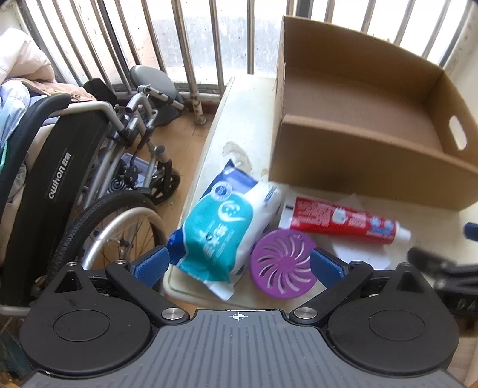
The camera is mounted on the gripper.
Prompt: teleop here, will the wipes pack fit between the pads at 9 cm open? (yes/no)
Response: Yes.

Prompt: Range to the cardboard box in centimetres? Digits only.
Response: 33.3

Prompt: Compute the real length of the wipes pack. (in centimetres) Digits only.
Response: 11.1

